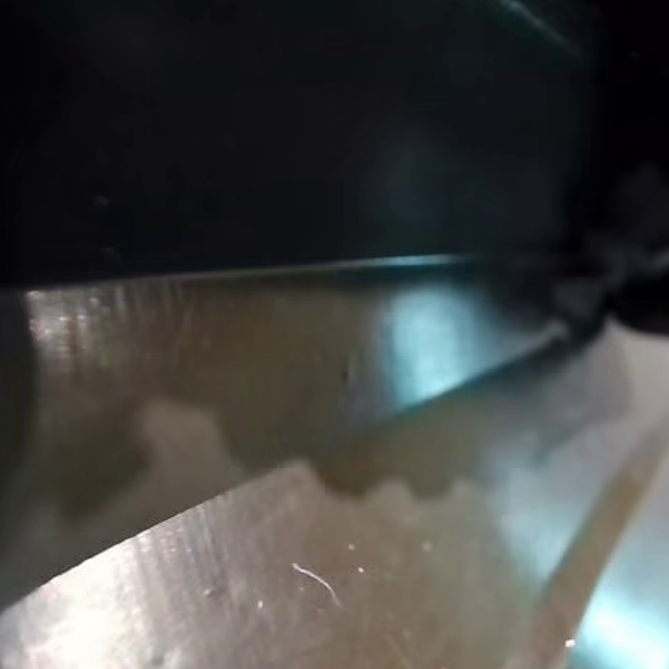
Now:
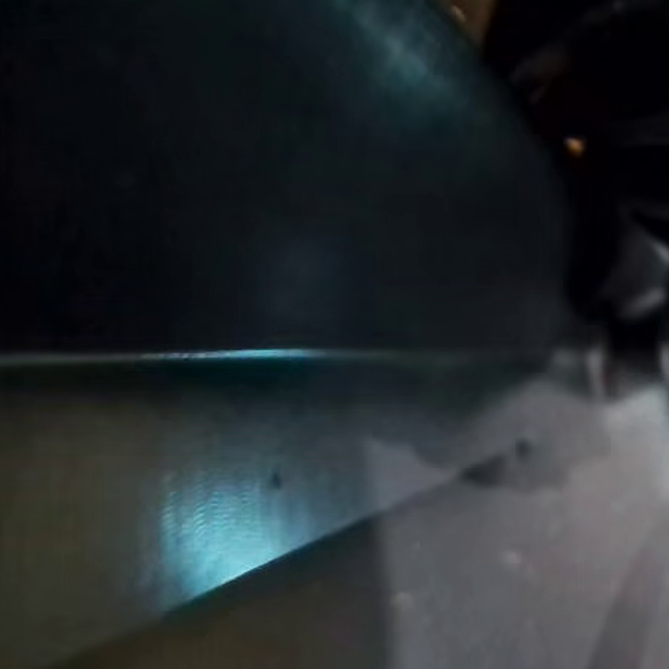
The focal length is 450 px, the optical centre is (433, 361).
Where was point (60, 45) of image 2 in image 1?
on the gripper
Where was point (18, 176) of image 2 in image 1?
on the gripper
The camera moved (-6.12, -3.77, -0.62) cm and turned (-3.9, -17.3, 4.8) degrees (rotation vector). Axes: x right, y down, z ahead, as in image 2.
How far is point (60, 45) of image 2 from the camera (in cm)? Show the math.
Match in image 1: it moves with the camera, so can't triangulate
Estimated depth: about 3.6 cm
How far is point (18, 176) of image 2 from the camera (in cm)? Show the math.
Match in image 1: it moves with the camera, so can't triangulate
Estimated depth: about 3.7 cm
